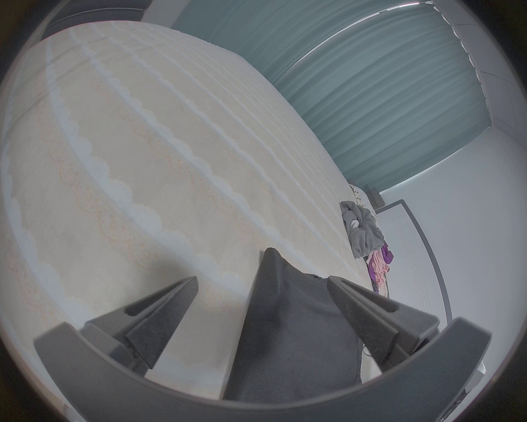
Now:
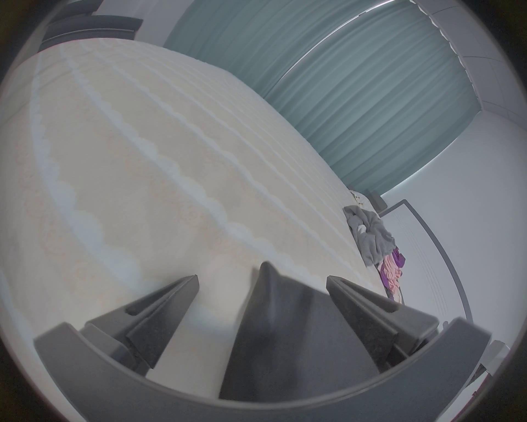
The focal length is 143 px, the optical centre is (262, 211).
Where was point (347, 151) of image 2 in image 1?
[351, 146]
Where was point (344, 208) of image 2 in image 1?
[341, 203]
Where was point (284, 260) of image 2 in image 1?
[286, 244]
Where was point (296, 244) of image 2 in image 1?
[296, 232]
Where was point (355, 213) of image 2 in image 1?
[350, 209]
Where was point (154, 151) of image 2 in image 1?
[189, 152]
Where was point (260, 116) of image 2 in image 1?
[270, 109]
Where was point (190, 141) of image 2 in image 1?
[216, 142]
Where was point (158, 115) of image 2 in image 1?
[186, 114]
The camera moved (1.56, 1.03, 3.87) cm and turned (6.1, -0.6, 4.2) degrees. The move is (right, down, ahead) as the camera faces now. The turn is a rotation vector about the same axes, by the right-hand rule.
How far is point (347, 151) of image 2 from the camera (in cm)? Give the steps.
Same point in image 1: (351, 146)
Lens distortion: too large to triangulate
Estimated depth ≈ 127.5 cm
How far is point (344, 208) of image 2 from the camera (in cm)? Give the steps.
Same point in image 1: (341, 203)
Lens distortion: too large to triangulate
Estimated depth ≈ 47.6 cm
